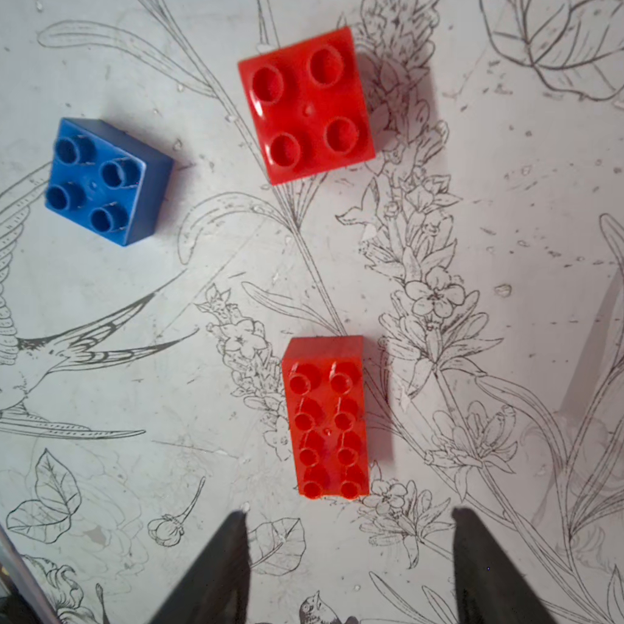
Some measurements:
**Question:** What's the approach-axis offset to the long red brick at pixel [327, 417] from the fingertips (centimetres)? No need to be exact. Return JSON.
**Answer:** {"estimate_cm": 7}

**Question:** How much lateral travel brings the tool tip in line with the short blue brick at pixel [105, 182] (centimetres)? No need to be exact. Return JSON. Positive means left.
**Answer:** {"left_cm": 8}

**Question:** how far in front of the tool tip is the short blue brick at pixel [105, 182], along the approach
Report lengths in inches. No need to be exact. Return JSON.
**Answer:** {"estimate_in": 3}

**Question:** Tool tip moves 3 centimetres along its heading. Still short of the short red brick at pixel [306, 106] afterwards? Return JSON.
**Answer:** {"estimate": true}

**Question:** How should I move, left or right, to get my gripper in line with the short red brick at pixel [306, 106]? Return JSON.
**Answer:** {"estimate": "left"}

